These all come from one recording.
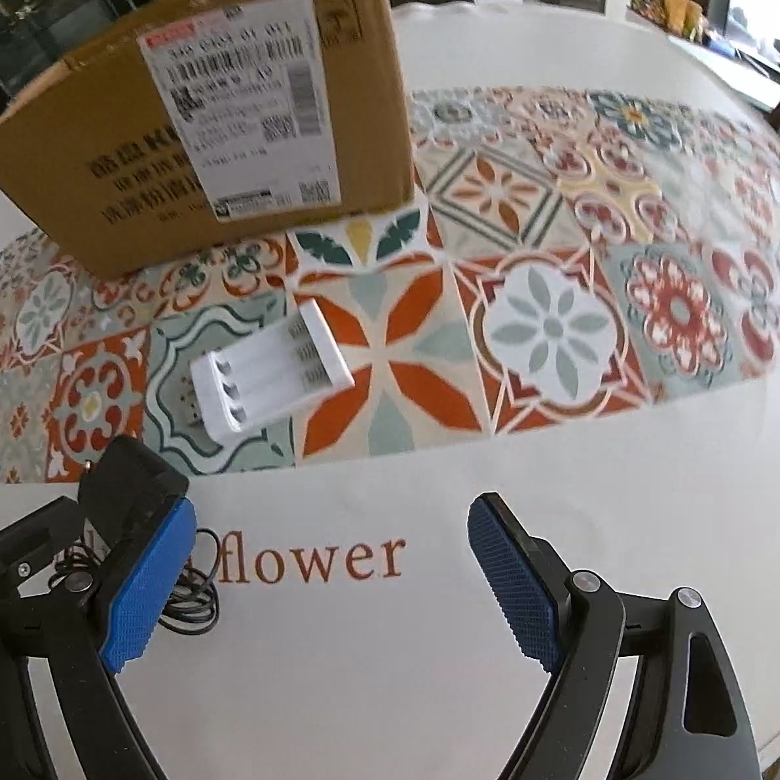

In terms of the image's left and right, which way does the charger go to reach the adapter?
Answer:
left
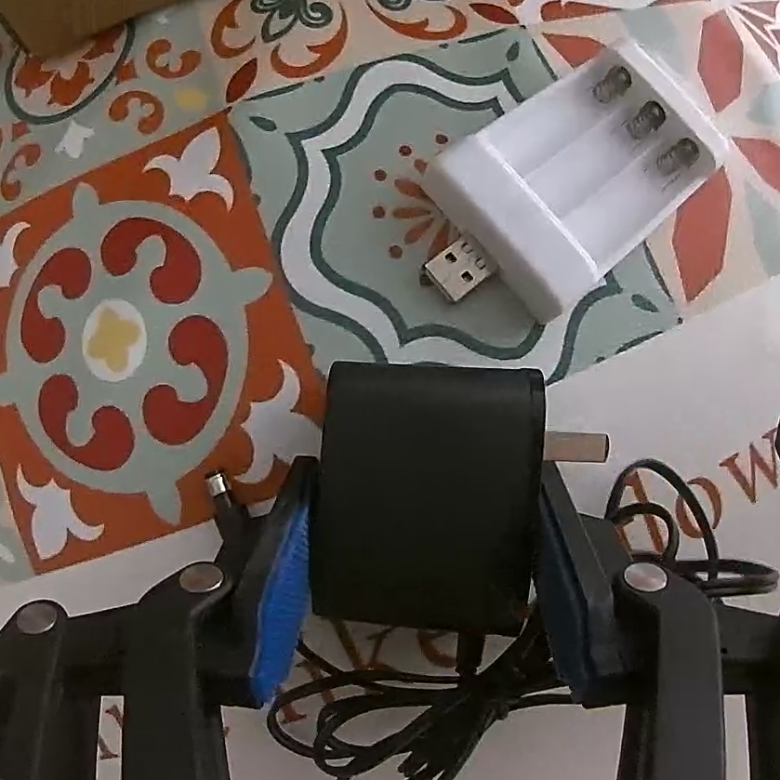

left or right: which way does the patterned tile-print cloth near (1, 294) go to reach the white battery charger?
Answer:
right
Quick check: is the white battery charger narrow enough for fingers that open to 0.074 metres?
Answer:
yep
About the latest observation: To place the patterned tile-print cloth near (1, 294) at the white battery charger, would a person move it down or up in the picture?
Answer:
up
